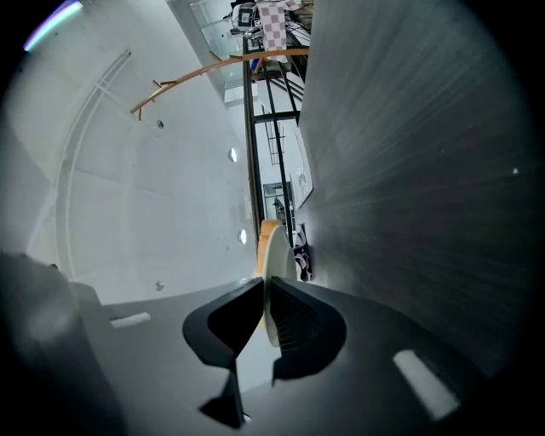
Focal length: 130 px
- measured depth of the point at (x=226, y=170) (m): 5.972
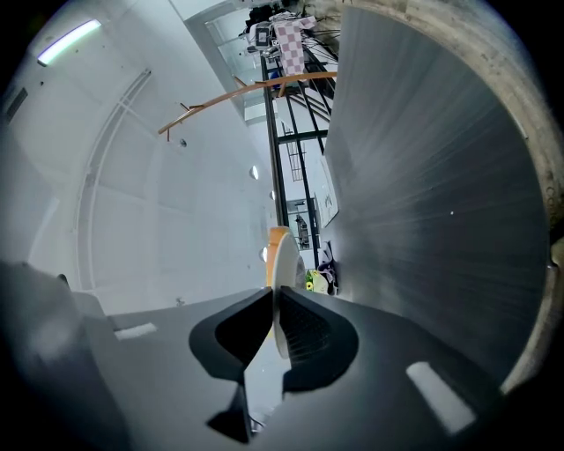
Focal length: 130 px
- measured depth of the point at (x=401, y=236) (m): 0.111
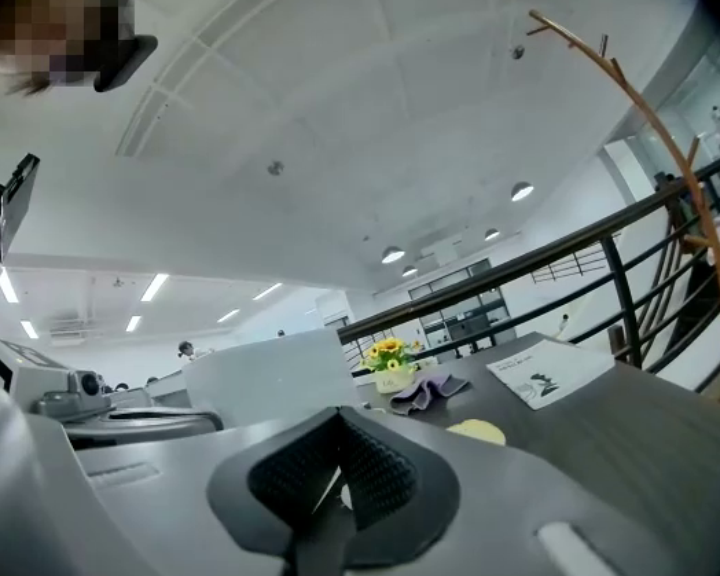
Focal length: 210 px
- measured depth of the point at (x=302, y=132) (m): 2.375
